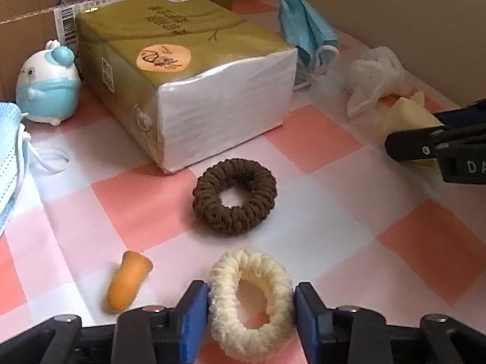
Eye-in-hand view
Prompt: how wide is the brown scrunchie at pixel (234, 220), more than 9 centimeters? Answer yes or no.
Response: no

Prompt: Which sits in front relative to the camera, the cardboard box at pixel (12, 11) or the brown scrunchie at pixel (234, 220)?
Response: The brown scrunchie is the nearer one.

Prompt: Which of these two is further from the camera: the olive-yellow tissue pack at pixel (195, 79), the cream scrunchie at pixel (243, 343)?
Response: That would be the olive-yellow tissue pack.

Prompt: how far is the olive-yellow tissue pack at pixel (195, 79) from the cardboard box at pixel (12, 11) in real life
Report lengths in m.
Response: About 0.268 meters, straight-line.

